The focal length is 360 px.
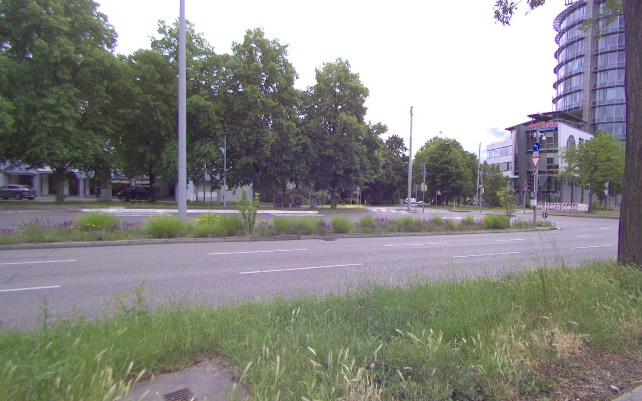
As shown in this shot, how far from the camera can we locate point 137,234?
13.1 metres

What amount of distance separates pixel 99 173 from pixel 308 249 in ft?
86.5

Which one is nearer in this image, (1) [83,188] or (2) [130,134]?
(2) [130,134]

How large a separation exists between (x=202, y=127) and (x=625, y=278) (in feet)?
97.7

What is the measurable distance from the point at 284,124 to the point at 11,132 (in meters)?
18.0

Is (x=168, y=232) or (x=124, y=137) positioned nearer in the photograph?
(x=168, y=232)

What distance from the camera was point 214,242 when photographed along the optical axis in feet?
39.3

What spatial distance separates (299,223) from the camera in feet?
50.0

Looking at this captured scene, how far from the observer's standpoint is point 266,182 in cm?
3466

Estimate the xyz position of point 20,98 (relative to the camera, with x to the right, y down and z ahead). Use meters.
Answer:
(-18.70, -6.12, 23.45)

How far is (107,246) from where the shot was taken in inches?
434

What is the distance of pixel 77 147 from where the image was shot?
24.8 meters

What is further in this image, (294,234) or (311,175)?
(311,175)

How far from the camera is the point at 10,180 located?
47133mm

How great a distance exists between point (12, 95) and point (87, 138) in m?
4.52

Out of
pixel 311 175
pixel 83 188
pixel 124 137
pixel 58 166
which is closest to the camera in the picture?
pixel 58 166

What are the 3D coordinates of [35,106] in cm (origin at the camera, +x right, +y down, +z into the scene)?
(-1800, -569, 2375)

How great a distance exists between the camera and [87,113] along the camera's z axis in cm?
3091

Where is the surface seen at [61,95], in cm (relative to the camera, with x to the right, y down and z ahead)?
(-1665, -645, 2406)

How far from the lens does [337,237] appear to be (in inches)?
580

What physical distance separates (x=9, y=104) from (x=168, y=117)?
9988mm

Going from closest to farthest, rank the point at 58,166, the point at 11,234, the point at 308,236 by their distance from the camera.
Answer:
the point at 11,234 < the point at 308,236 < the point at 58,166

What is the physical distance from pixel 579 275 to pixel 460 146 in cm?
6878
